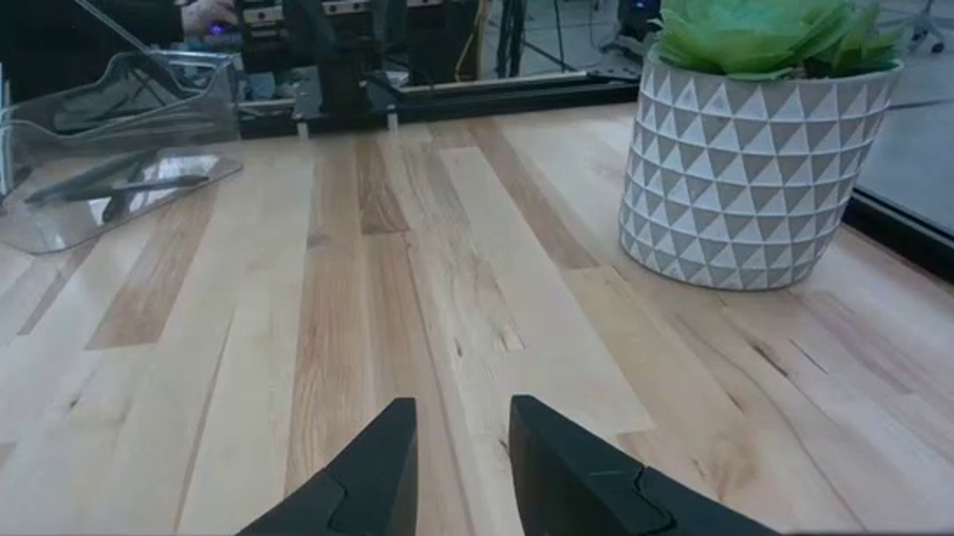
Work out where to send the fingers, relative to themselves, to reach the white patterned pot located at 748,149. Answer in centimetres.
right 17.3 / up 3.3 / forward 22.4
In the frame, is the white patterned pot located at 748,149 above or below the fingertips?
above
